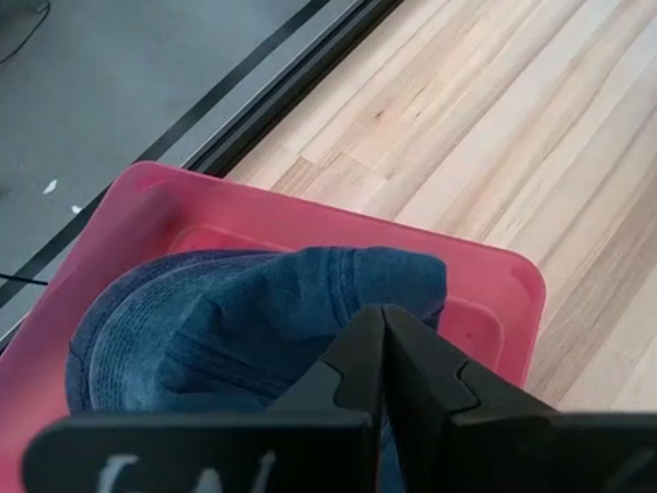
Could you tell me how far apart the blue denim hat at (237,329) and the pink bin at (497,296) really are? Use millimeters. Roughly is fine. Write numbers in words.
one hundred forty-one millimetres
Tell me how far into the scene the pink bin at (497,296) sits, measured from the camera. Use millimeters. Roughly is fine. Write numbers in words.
two hundred forty-two millimetres
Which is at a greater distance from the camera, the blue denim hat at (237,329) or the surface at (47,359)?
the surface at (47,359)
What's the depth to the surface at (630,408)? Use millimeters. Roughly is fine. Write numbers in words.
two hundred twenty-four millimetres
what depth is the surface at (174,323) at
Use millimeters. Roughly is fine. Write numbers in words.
two hundred four millimetres
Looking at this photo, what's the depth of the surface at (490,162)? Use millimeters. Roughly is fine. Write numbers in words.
three hundred six millimetres
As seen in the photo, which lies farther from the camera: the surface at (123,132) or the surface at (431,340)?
the surface at (123,132)
